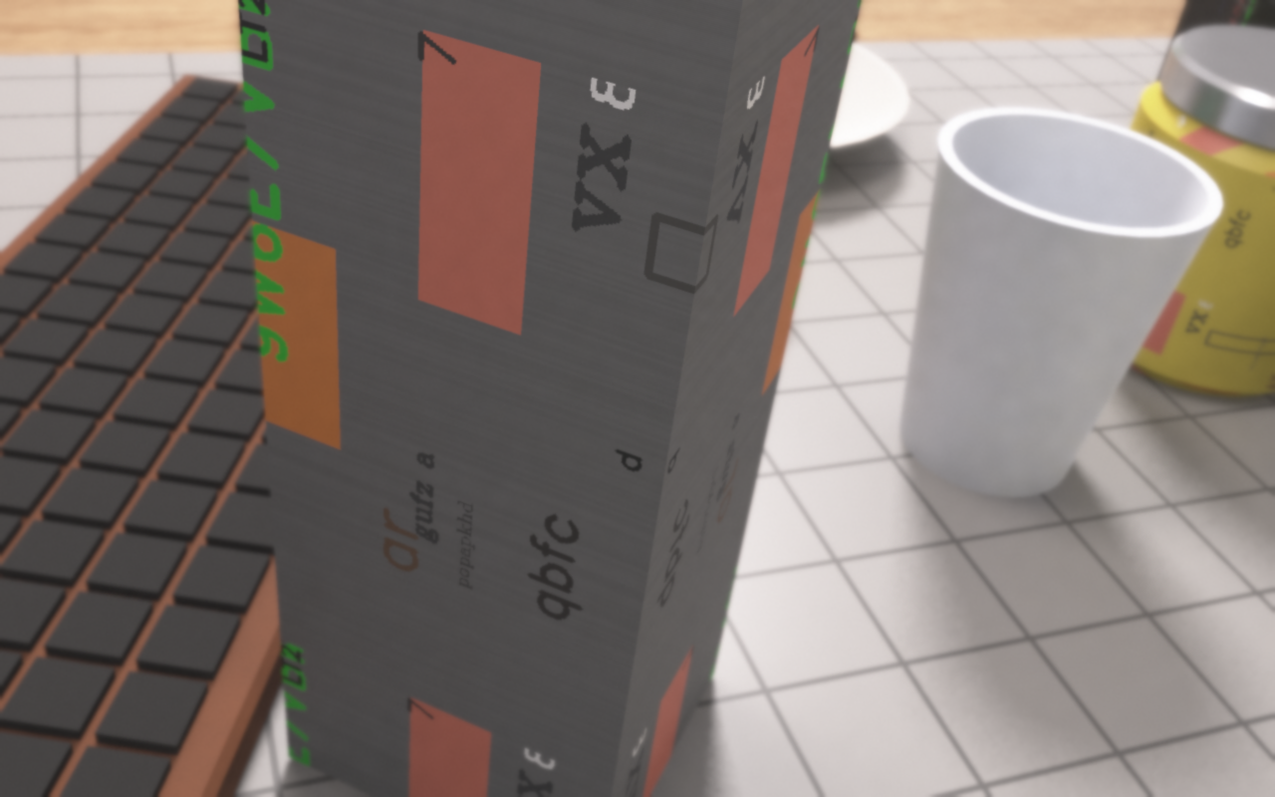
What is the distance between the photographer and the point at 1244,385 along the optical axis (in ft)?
1.354

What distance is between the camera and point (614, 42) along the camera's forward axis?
15.4cm

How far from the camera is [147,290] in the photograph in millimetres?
370

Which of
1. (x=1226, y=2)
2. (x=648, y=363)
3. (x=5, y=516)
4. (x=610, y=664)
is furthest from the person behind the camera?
(x=1226, y=2)

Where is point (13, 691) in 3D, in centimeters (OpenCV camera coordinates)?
(-12.2, 5.7, 25.1)

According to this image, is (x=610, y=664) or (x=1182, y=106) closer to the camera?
(x=610, y=664)

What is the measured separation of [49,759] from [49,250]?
191 mm

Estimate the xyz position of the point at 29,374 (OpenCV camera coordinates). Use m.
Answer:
(-0.157, -0.006, 0.332)

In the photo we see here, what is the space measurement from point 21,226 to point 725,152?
33.9 cm

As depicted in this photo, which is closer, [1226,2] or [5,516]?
[5,516]

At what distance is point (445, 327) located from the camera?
0.616 feet

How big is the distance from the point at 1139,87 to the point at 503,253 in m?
0.566

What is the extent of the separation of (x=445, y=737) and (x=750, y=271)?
10.8cm

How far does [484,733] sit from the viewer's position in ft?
0.769

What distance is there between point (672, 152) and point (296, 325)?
0.074 meters

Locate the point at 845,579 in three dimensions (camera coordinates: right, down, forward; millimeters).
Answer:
(53, 46, 330)

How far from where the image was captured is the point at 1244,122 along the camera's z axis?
37.4 cm

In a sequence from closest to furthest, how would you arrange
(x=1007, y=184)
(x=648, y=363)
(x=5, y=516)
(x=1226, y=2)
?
(x=648, y=363)
(x=5, y=516)
(x=1007, y=184)
(x=1226, y=2)

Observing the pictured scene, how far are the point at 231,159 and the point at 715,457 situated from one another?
0.948 feet

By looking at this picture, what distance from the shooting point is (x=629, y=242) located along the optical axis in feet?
0.550

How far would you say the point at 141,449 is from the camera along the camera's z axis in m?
0.313

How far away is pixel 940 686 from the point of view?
0.996 ft
